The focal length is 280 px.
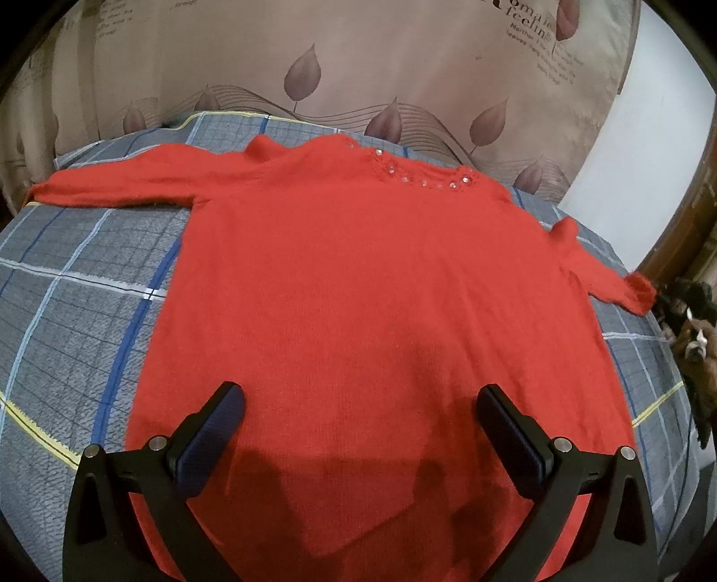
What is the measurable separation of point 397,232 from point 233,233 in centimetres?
12.1

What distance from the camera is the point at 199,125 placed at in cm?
28.9

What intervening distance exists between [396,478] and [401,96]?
1.412 ft

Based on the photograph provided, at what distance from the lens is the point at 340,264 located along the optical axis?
0.176 meters

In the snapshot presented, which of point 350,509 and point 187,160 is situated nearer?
point 350,509

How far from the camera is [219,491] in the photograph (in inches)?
3.17

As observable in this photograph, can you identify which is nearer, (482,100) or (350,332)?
(350,332)

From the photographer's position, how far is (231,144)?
0.292 meters

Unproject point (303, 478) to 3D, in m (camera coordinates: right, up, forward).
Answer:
(-0.023, -0.073, 0.093)

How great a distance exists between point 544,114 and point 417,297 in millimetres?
413

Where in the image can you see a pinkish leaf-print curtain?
(359,58)

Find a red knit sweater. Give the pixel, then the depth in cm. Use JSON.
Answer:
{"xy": [359, 278], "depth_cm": 17.1}

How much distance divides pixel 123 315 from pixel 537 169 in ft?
1.907

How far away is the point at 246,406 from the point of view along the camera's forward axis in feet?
0.355

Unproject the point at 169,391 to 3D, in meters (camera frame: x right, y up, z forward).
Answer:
(-0.088, -0.043, 0.100)

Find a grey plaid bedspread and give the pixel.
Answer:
(81, 278)

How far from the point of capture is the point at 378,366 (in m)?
0.135

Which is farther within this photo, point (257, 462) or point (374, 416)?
point (374, 416)

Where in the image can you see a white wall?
(650, 148)

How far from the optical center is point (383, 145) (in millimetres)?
366

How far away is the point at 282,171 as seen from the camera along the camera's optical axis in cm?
21.6
